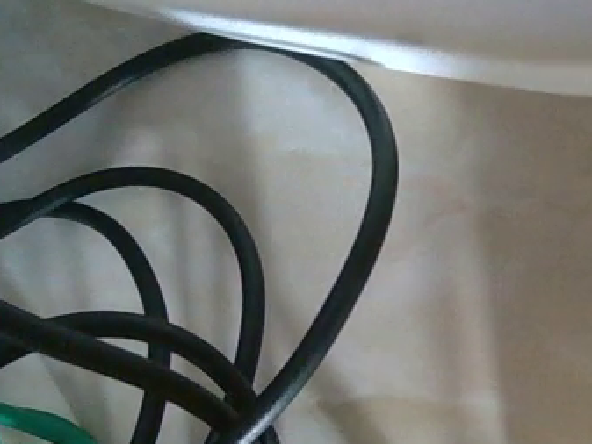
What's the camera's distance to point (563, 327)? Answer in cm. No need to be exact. 9
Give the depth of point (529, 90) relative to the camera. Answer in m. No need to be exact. 0.10
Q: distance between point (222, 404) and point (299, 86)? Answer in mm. 49
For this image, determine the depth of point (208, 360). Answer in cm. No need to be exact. 10
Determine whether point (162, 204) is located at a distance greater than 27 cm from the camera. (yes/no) no
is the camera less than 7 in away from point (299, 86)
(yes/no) yes
